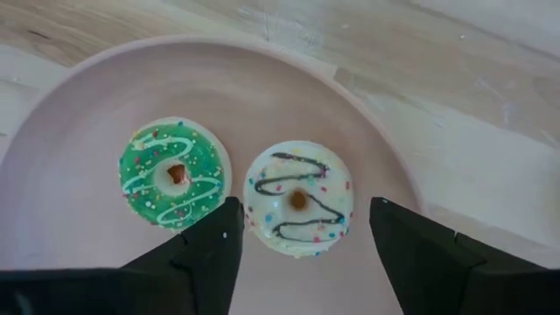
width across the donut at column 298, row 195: 2 inches
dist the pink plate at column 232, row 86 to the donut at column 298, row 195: 2 inches
